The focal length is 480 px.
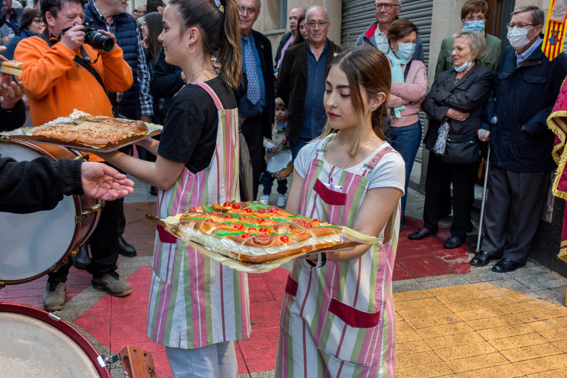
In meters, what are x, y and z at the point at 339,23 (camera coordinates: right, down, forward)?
(1.13, -3.35, 9.75)

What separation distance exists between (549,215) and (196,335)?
3.73 m

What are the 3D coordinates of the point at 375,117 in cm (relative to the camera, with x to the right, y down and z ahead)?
(42, -32, 217)

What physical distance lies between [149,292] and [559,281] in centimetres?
351

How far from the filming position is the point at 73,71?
3.32 meters

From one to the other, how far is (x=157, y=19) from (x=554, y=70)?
4.23m

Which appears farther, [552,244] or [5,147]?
[552,244]

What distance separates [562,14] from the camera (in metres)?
3.87

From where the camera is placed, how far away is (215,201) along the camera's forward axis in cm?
226

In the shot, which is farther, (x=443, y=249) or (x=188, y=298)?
(x=443, y=249)

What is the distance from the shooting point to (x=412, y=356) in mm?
3195

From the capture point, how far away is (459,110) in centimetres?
493

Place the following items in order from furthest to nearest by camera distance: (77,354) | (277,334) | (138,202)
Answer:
(138,202) > (277,334) > (77,354)

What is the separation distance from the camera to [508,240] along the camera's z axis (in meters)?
4.89

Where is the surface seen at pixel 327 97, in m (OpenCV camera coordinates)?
(0.19, -0.39, 2.06)

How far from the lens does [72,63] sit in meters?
3.27

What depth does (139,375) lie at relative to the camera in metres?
1.66

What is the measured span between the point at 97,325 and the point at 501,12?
5.75m

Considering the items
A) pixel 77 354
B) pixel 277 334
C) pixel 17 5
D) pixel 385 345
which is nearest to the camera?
pixel 77 354

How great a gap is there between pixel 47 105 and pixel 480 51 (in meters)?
4.00

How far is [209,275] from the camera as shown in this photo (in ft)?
7.20

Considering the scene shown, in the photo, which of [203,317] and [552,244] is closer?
[203,317]

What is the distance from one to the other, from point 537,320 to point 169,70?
3.73 m
